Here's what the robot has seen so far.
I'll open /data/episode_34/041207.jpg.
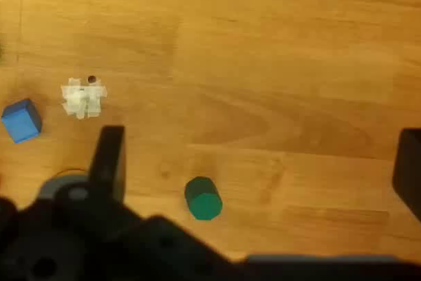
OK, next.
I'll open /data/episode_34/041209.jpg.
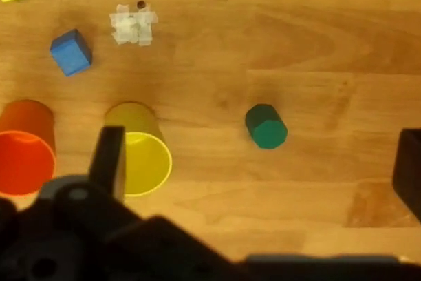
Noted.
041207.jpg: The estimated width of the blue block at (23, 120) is 37 millimeters.
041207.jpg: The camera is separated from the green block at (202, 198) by 581 millimeters.
